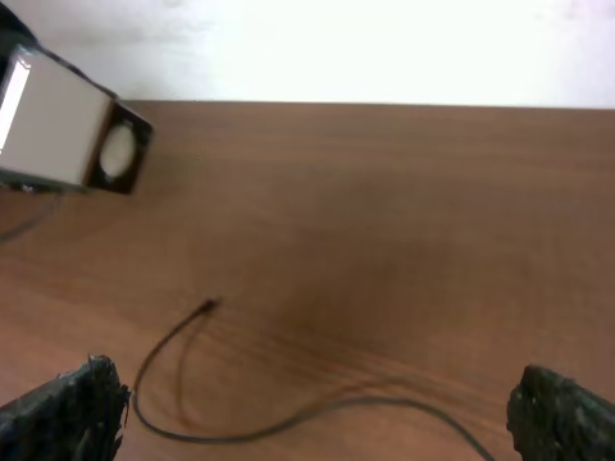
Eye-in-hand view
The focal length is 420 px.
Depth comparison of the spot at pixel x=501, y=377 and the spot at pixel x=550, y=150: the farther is the spot at pixel x=550, y=150.
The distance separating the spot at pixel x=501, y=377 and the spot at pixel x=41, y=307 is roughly 519 mm.
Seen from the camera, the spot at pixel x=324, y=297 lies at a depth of 421 mm.
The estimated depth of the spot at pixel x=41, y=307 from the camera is 519 mm.
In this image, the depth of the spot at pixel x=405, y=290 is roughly 404 mm.
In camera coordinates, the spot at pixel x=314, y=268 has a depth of 451 mm.
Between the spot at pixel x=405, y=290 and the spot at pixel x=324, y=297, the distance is 81 mm.
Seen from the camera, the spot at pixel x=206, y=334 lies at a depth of 428 mm.
